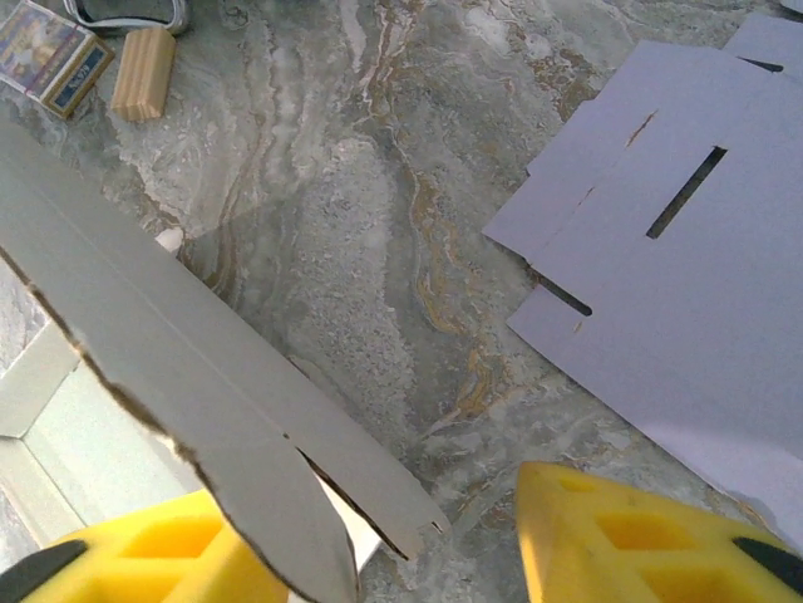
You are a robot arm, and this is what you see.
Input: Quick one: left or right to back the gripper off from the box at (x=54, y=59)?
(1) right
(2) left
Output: 1
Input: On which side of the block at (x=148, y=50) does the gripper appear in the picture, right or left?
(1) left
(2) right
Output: 2
